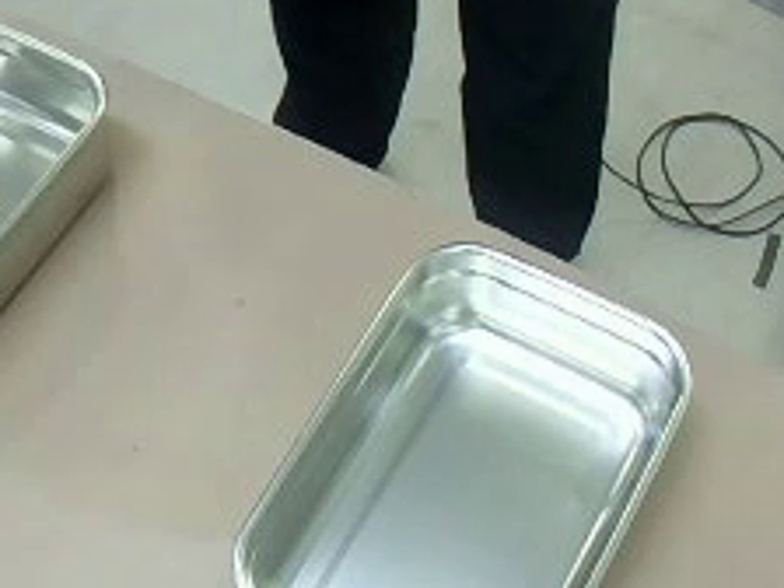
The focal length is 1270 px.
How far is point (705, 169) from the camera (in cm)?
161.0
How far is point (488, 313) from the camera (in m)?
0.539
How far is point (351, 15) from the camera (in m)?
1.325
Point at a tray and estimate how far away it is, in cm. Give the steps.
Location: (432, 544)
Endpoints: (322, 407), (611, 556)
Span in the image = √((611 - 322)² + (556 - 407)²) = 325 px
Real span ≈ 13.3 cm
Distance from the camera = focal length · real span / span in the image = 1270 · 13.3 / 325 = 52.0 cm
